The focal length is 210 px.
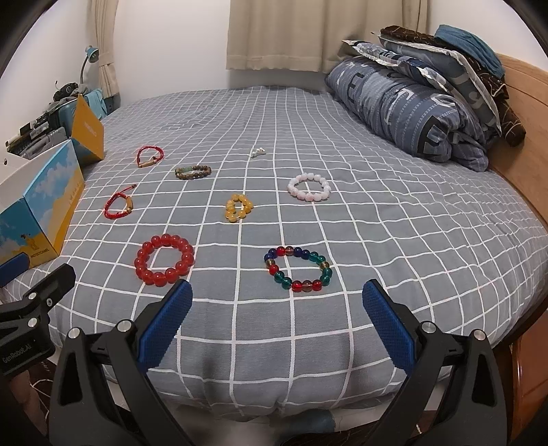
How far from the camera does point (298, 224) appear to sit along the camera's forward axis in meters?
0.264

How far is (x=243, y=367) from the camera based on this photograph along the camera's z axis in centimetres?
13.8

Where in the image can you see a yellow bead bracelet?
(239, 207)

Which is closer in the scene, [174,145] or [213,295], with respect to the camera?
[213,295]

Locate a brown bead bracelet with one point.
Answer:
[192, 172]

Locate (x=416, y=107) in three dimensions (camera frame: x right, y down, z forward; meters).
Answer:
(0.385, -0.323, 0.434)

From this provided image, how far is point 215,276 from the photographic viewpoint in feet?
0.640

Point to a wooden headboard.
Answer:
[524,113]

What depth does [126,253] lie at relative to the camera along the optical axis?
20.4 cm

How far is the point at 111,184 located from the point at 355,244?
45.3 cm

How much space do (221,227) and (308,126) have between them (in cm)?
57.2

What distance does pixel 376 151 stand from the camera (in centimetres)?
48.1

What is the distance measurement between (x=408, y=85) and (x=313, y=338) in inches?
29.48

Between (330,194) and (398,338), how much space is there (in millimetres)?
275

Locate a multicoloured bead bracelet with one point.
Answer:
(297, 268)

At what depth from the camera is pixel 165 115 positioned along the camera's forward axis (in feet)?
2.702

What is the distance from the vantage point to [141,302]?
0.518 feet

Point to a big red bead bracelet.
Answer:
(164, 260)

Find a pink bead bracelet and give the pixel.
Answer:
(309, 188)

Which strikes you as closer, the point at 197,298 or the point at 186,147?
the point at 197,298

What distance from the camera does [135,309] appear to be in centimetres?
15.1

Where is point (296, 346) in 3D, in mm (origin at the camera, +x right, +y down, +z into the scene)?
(14, 99, 150)

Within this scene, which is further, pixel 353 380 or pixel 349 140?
pixel 349 140
